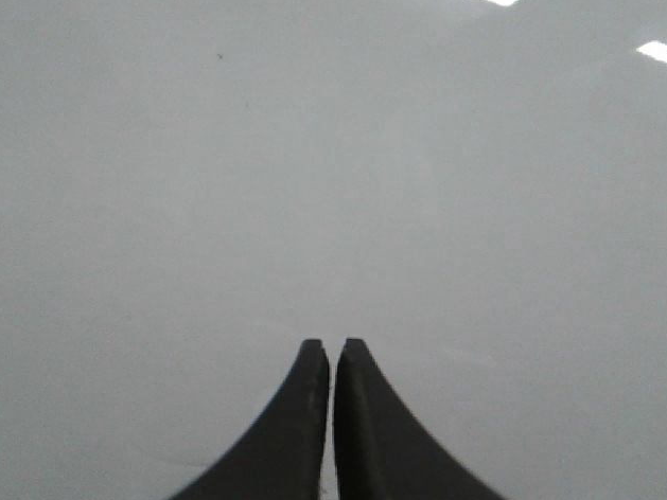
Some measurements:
Q1. What's the camera's distance to the point at (370,420)?
A1. about 8.2 centimetres

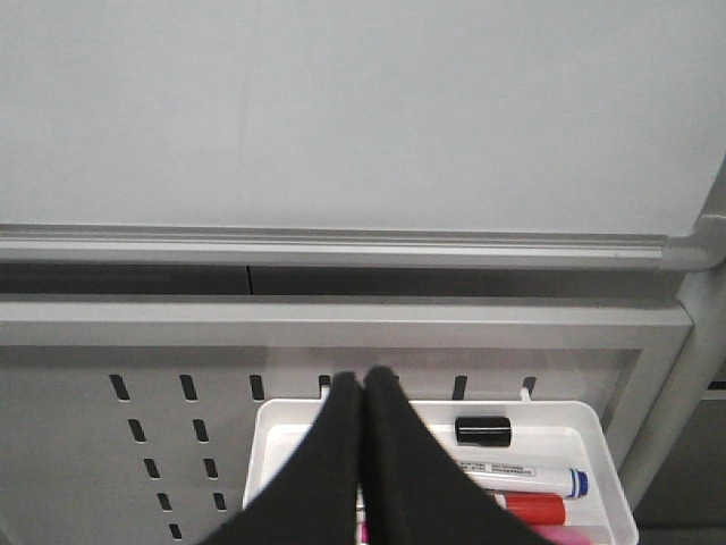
Q2. What's the camera's distance to the point at (70,212)?
A2. about 24.5 centimetres

